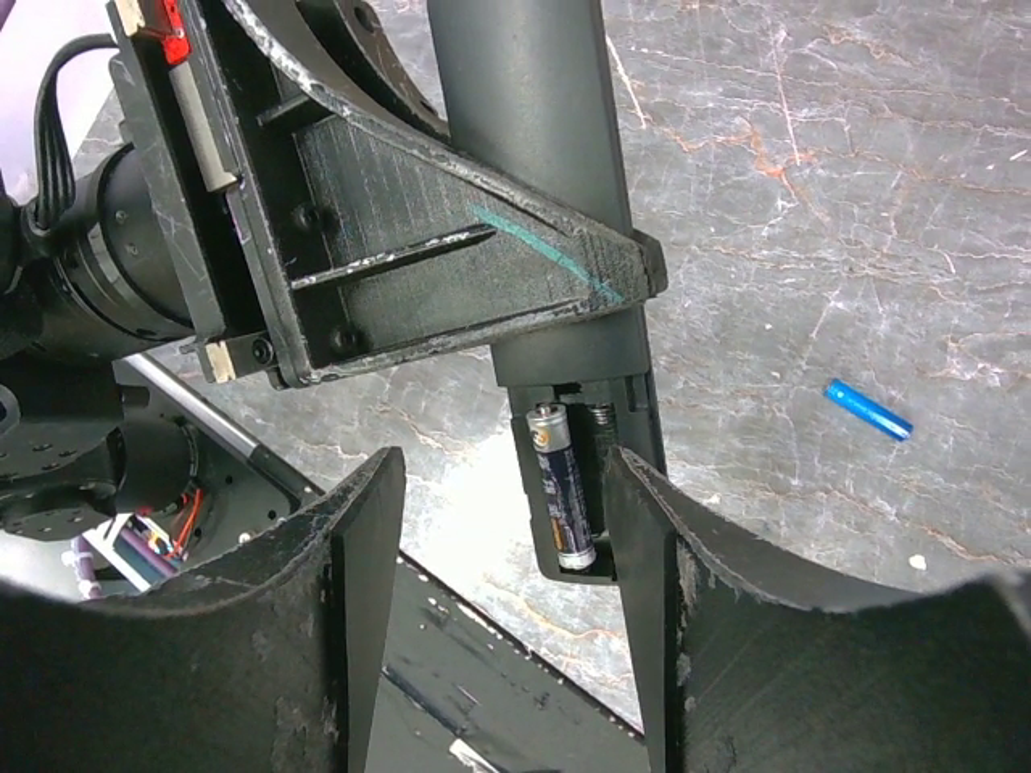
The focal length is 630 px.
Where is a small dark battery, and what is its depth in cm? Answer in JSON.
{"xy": [550, 422], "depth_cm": 15.1}
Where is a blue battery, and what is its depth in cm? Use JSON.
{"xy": [854, 401], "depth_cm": 31.1}
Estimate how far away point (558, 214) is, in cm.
13.3
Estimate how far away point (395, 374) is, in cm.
39.2
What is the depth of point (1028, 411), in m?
0.299
